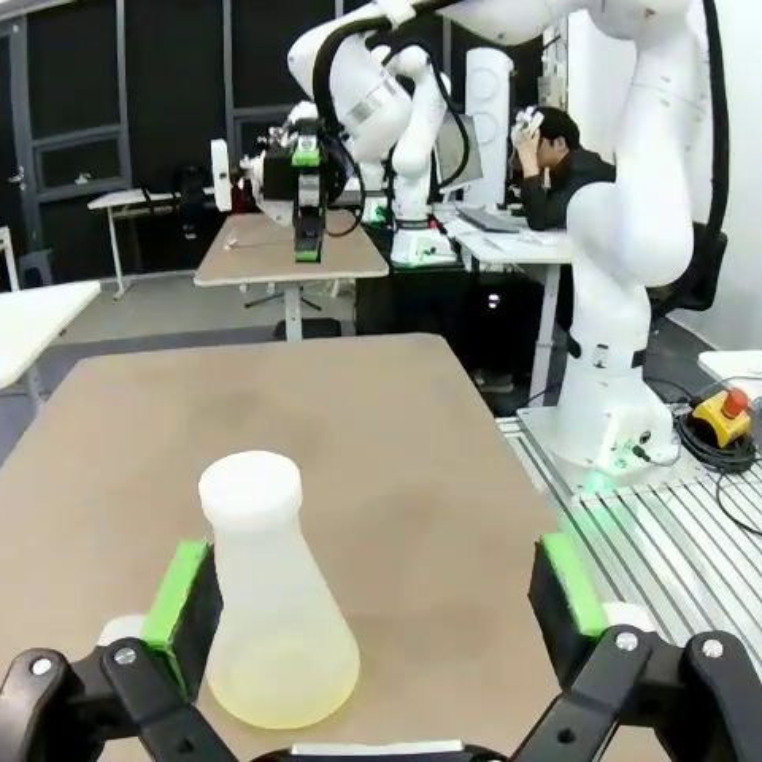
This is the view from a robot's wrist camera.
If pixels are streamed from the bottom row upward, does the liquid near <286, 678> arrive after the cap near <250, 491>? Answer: No.
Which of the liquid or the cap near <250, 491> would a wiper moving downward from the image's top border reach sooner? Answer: The cap.
